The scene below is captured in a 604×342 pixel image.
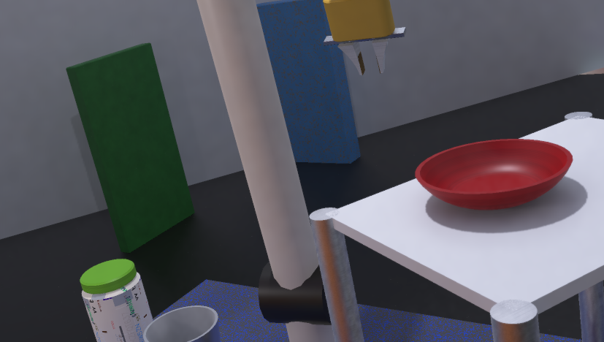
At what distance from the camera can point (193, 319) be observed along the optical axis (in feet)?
2.748

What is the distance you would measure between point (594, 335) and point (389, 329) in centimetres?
32.8

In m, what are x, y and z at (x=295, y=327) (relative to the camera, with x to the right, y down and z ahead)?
(-0.007, 0.164, 0.743)

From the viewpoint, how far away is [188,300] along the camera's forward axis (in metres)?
1.067

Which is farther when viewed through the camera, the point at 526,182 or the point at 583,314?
the point at 583,314

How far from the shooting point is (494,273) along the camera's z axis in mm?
341

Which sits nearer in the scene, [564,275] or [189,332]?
[564,275]

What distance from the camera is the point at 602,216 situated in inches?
14.79

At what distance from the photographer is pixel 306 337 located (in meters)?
0.743

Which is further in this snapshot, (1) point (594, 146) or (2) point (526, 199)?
(1) point (594, 146)

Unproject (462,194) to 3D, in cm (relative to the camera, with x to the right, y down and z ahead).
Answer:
(8.8, 1.3, 38.8)

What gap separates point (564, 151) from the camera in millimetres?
419

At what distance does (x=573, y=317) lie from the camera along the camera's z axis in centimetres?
215.4

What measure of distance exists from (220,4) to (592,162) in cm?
33.2

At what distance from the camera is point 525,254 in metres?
0.353

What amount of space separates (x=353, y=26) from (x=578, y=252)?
65.2cm

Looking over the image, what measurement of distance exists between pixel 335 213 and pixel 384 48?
1.815 ft
